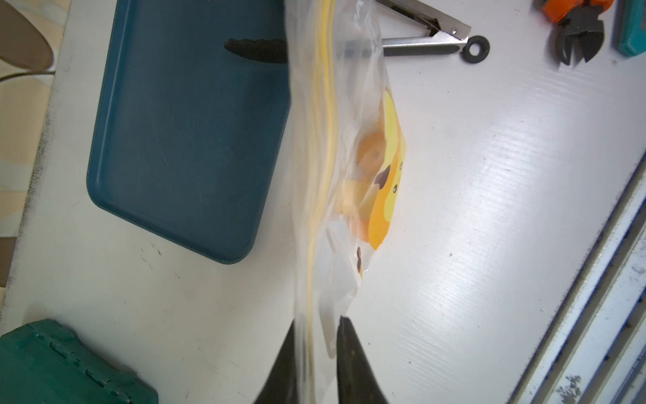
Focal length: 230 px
(1) Compute the depth of the point at <423, 162> in camera coordinates.
Solution: It's roughly 227 millimetres from the lens.
(2) How far from the camera would you say the point at <529, 298> is?
Solution: It's 210 millimetres away.
(3) Which sits closer to the camera, the point at <427, 136> or the point at <110, 237>, in this frame?
Solution: the point at <427, 136>
(4) Report the depth value at the point at <552, 116>.
Solution: Roughly 202 millimetres.
(5) The point at <528, 102> — depth?
Solution: 205 millimetres from the camera.
